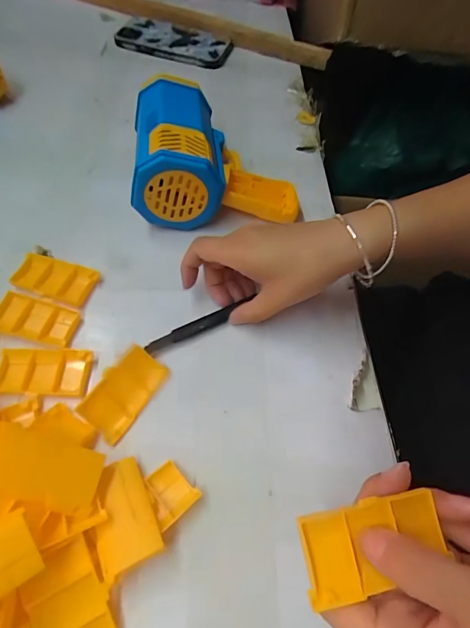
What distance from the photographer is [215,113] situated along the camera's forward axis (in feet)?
1.630

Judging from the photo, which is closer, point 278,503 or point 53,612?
point 53,612

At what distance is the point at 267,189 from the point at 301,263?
148 mm

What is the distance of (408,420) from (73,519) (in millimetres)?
297

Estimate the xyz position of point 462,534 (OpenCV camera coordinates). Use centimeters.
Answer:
(10.4, 10.0, 17.8)

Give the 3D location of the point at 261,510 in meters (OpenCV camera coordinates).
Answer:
(0.018, 0.128, 0.255)

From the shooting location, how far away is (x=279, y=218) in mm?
382

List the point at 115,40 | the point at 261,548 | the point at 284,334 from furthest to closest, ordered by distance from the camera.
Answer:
the point at 115,40 → the point at 284,334 → the point at 261,548

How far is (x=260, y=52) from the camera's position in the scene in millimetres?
632

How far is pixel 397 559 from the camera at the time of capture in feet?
0.532

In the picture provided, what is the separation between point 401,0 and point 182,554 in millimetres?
654

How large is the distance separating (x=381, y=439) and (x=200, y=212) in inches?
9.65

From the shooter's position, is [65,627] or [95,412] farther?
[95,412]

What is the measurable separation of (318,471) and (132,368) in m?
0.153

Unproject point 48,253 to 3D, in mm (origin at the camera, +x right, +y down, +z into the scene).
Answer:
(-171, -56, 358)

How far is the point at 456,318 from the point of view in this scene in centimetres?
38.7

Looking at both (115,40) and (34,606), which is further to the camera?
(115,40)

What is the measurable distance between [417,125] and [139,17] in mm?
619

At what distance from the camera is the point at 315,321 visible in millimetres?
330

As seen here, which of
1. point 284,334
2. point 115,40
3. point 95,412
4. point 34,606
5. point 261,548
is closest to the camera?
point 34,606

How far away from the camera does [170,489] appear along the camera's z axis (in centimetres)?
25.6

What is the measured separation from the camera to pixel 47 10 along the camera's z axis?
2.246 feet

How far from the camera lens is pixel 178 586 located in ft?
0.756
